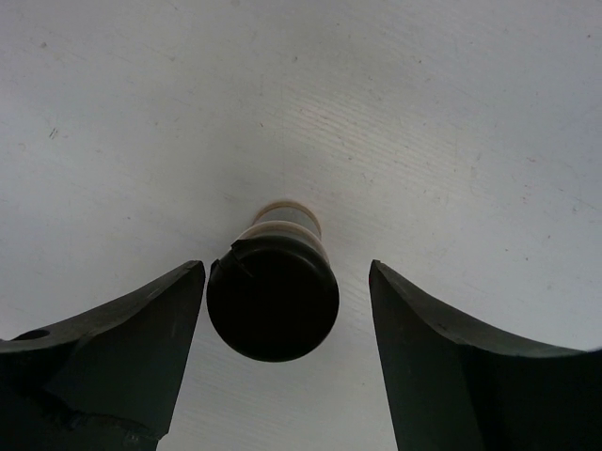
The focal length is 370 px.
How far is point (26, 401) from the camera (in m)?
0.056
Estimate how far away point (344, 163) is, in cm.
20.4
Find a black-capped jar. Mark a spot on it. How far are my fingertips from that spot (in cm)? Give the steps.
Where the fingertips would meet: pixel (285, 272), depth ≈ 14.9 cm
Black-capped jar: pixel (273, 301), depth ≈ 10.8 cm
Ahead = object depth - fingertip depth = 10.8 - 14.9 = -4.1 cm
Right of the fingertips ≈ -0.2 cm
Down from the fingertips ≈ 0.4 cm
Distance = √(ahead² + right² + down²) = √((-4.1)² + (-0.2)² + 0.4²) = 4.1 cm
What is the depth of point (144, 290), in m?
0.108
